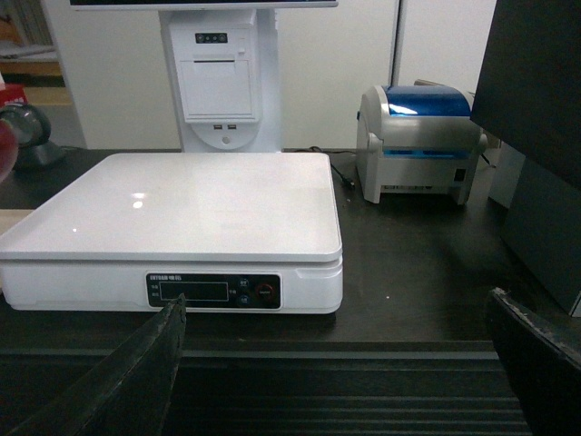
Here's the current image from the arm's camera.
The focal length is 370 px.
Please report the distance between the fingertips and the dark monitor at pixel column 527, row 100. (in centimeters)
My estimate: 38.3 cm.

